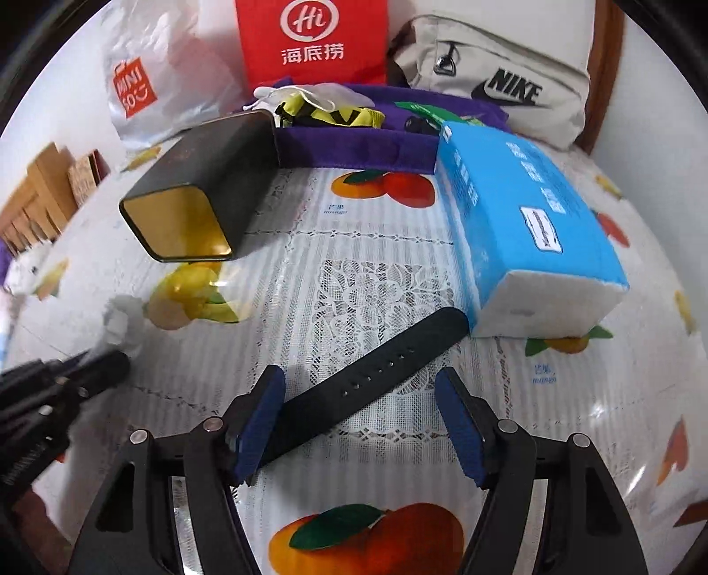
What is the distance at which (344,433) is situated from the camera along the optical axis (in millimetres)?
107

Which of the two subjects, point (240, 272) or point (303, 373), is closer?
point (303, 373)

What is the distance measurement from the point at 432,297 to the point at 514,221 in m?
0.063

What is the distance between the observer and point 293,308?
0.143m

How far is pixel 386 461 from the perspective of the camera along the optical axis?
0.330 ft

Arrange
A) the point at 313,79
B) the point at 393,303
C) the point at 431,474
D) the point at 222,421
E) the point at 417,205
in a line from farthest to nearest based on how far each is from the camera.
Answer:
the point at 313,79
the point at 417,205
the point at 393,303
the point at 431,474
the point at 222,421

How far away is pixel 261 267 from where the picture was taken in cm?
16.0

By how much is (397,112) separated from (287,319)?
328mm

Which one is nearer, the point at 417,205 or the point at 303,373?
the point at 303,373

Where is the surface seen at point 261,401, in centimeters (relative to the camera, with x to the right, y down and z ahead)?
(-3.4, 3.5, 8.6)

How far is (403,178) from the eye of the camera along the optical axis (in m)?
0.214

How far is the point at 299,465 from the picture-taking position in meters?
0.099

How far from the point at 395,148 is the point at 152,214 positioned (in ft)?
0.624

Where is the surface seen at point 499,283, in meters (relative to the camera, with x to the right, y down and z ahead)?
(0.055, -0.007, 0.096)

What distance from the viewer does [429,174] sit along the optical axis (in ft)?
0.711

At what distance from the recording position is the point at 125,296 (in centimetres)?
14.6

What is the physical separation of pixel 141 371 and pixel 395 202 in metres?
0.208
